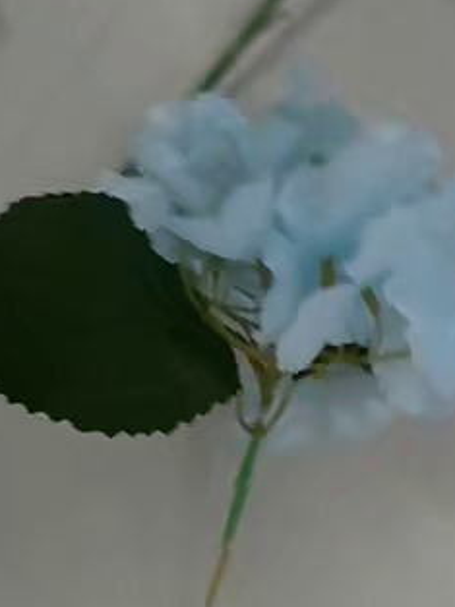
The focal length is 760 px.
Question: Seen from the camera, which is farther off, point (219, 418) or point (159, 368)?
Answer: Point (219, 418), I'd say.

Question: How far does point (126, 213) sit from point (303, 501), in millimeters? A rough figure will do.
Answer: Approximately 134 millimeters.

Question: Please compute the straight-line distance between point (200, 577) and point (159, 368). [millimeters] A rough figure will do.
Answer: My estimate is 138 millimeters.

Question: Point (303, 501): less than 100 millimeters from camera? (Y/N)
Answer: N.

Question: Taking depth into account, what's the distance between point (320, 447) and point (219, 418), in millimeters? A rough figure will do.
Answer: 45 millimeters or so.

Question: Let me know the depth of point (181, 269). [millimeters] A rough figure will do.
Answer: Somewhere near 243 millimeters.

